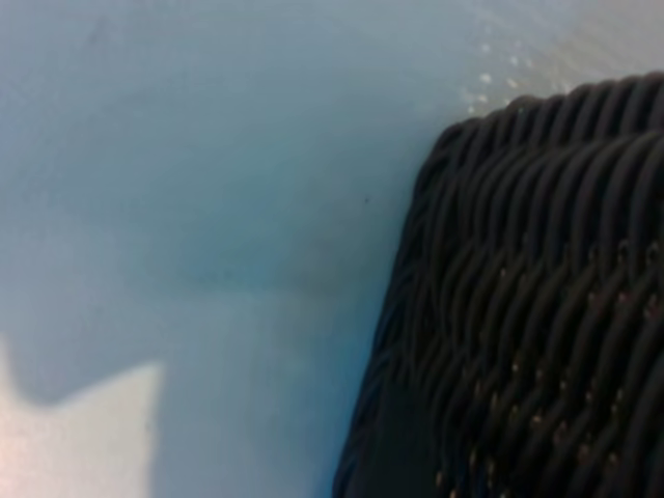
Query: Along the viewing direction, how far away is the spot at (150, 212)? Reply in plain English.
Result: The depth is 14.3 centimetres.
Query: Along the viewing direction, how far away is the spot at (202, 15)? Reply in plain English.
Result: The depth is 14.1 centimetres.
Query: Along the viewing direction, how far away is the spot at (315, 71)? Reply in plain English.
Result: The depth is 14.9 centimetres.
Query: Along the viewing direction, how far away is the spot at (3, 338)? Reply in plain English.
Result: The depth is 13.7 centimetres.
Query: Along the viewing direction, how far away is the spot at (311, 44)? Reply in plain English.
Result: The depth is 14.8 centimetres.
